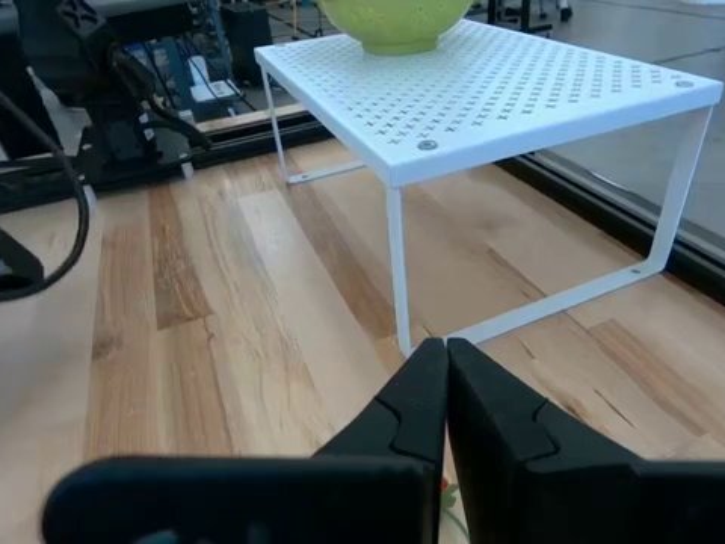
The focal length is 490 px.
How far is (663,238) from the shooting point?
1.124 feet

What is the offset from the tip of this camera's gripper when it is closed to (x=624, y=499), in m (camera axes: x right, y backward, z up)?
(0.000, 0.073, 0.001)

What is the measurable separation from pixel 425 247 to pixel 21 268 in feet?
0.92

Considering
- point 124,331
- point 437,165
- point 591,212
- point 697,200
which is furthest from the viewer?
point 697,200

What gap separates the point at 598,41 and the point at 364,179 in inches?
182.94

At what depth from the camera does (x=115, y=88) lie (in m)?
0.52

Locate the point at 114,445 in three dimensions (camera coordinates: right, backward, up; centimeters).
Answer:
(-14.0, -28.7, -9.8)

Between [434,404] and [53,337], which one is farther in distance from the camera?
[53,337]

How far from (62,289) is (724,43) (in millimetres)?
5109

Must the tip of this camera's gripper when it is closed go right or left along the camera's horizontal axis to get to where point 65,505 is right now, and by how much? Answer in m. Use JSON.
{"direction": "left", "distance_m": 0.041}

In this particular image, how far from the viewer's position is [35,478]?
275 mm

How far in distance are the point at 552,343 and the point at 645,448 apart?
0.277 ft

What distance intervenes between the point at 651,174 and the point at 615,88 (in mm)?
2380

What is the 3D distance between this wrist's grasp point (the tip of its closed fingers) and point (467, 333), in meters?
0.22

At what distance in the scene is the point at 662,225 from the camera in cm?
34.1

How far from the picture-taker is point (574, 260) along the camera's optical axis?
37.7 cm

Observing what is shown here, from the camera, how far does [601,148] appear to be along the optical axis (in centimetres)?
258.5

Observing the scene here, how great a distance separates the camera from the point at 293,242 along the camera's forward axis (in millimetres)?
445

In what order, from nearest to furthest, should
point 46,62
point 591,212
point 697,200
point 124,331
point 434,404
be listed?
point 434,404, point 124,331, point 591,212, point 46,62, point 697,200

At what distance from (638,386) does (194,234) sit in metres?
0.39

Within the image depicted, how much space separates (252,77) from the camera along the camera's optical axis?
3.42 meters

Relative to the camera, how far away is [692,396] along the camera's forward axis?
263mm

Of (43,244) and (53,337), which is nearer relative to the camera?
(53,337)

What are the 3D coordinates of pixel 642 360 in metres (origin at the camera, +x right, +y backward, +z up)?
(0.174, -0.288, -0.055)

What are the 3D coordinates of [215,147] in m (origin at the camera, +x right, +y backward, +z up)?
(-0.177, -0.609, 0.151)

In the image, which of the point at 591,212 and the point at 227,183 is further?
the point at 227,183

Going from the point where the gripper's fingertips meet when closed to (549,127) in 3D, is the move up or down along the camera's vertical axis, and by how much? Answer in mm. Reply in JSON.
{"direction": "up", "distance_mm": 94}
